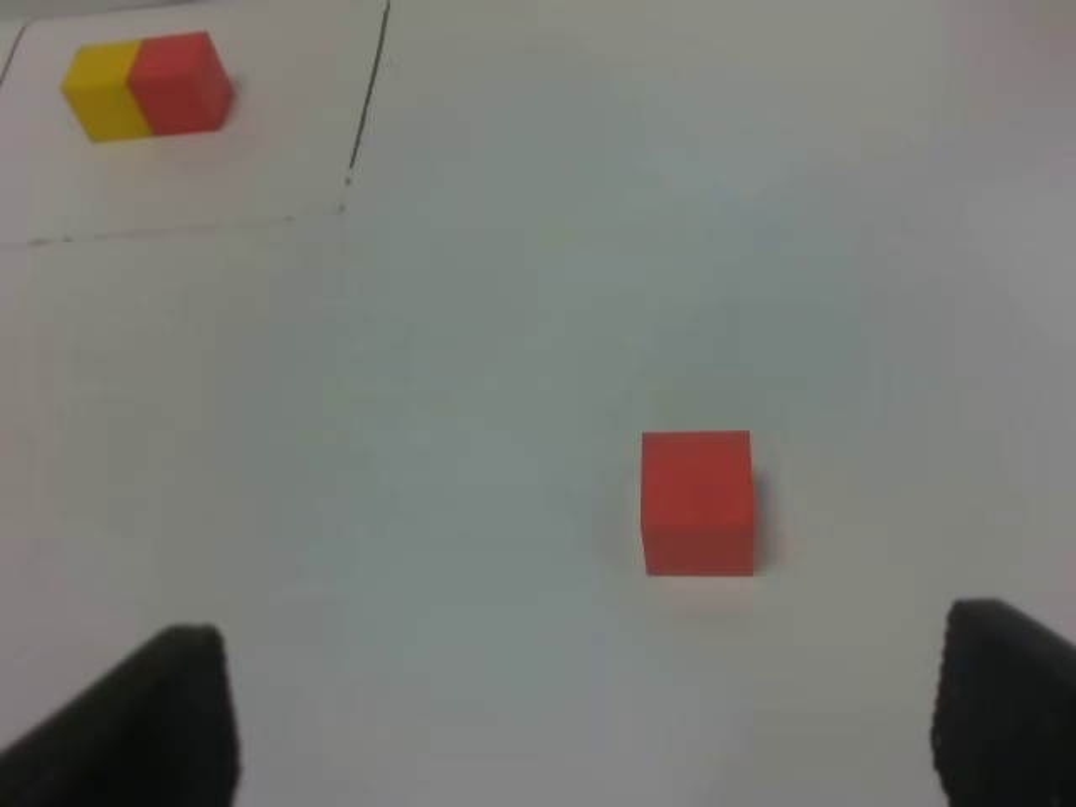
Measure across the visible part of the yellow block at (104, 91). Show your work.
Real size ≈ 5.2 cm
Endpoints: (99, 46), (110, 139)
Apparent size = √((110 − 99)² + (139 − 46)²) = 94 px
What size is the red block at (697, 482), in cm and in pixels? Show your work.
Real size ≈ 5.3 cm
Endpoints: (697, 432), (697, 575)
Apparent size = 575 − 432 = 143 px
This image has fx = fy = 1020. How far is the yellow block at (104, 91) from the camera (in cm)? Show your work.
Distance from the camera = focal length × real size / apparent size = 1020 × 5.2 / 94 = 56.4 cm
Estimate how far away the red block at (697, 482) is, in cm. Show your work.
Distance from the camera = focal length × real size / apparent size = 1020 × 5.3 / 143 = 37.8 cm
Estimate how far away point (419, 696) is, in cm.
37.2
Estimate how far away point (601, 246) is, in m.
0.506
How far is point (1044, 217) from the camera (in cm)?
48.4
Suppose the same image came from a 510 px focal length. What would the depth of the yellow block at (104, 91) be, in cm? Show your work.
Distance from the camera = focal length × real size / apparent size = 510 × 5.2 / 94 = 28.2 cm
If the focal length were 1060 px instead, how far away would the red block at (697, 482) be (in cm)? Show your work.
Distance from the camera = focal length × real size / apparent size = 1060 × 5.3 / 143 = 39.3 cm
